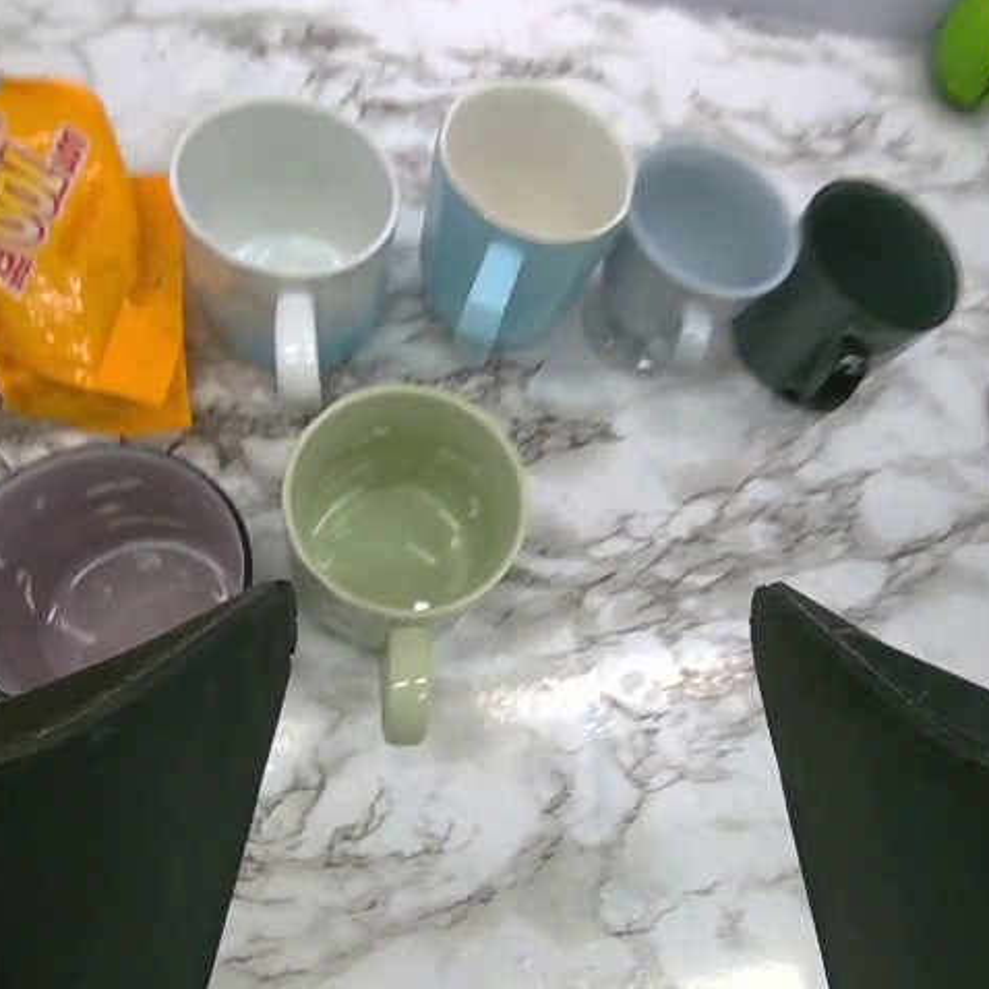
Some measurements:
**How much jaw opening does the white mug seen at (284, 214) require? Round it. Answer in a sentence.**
Side to side, the width of the white mug seen at (284, 214) is about 0.08 m.

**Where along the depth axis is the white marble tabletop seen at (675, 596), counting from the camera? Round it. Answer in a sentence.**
From the viewpoint of this photo, the white marble tabletop seen at (675, 596) is 0.40 m away.

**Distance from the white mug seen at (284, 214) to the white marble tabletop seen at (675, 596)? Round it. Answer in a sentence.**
The white marble tabletop seen at (675, 596) and the white mug seen at (284, 214) are 0.26 m apart.

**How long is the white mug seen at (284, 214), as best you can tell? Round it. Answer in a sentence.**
The actual length of the white mug seen at (284, 214) is close to 0.11 m.

